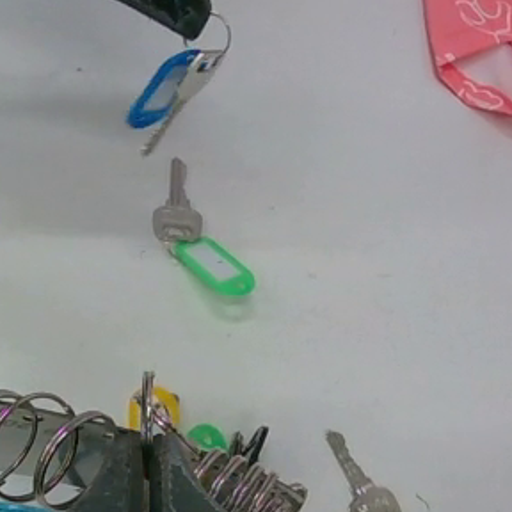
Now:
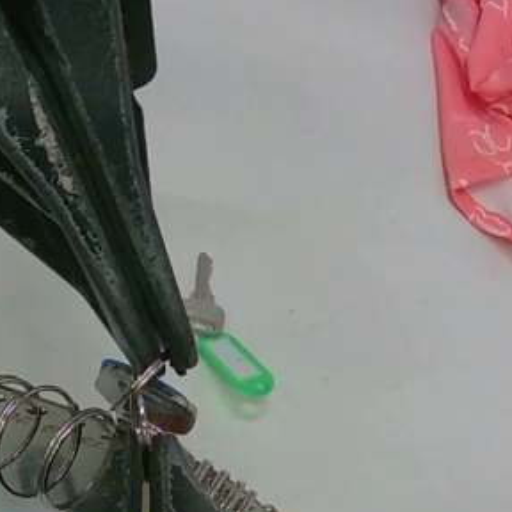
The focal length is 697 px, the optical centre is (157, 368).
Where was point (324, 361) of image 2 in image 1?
[309, 257]
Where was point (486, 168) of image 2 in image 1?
[474, 39]
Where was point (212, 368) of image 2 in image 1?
[191, 273]
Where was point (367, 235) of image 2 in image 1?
[348, 123]
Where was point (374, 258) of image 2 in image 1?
[357, 146]
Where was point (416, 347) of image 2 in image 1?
[406, 234]
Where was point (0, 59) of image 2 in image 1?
moved
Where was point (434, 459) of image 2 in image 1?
[429, 345]
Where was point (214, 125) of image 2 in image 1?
hidden
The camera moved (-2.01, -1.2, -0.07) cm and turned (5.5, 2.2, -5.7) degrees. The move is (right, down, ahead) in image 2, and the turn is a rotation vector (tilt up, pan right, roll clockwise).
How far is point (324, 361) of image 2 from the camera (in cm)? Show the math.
Same point in image 1: (309, 257)
Lens distortion: small
Corrected for the turn = (309, 257) rotated by (-5.5, -2.2, 5.7) degrees = (287, 339)
Parallax in x = 287 - 324 = -37 px
Pixels from centre = 287 - 157 = 130 px
Depth = (focal length · move right - pixels from centre · move ahead) / parallax = (697 · (-2.01) - 130 · (-0.07)) / (-37) = (-1400.97 - (-9.1)) / (-37) = -1391.87 / (-37) = 37.6 cm
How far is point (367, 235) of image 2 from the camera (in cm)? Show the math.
Same point in image 1: (348, 123)
Lens distortion: small
Corrected for the turn = (348, 123) rotated by (-5.5, -2.2, 5.7) degrees = (334, 216)
Parallax in x = 334 - 367 = -33 px
Pixels from centre = 334 - 157 = 177 px
Depth = (focal length · move right - pixels from centre · move ahead) / parallax = (697 · (-2.01) - 177 · (-0.07)) / (-33) = (-1400.97 - (-12.39)) / (-33) = -1388.58 / (-33) = 42.1 cm
